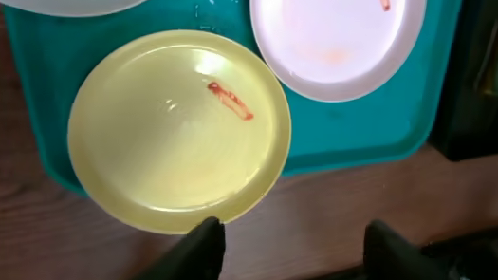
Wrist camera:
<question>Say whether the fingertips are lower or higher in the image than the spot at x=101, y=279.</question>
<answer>higher</answer>
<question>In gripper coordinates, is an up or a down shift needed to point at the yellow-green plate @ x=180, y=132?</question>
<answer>down</answer>
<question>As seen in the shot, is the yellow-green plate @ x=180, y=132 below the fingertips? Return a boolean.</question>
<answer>false</answer>
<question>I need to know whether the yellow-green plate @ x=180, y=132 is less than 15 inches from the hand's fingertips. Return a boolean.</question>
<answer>true</answer>
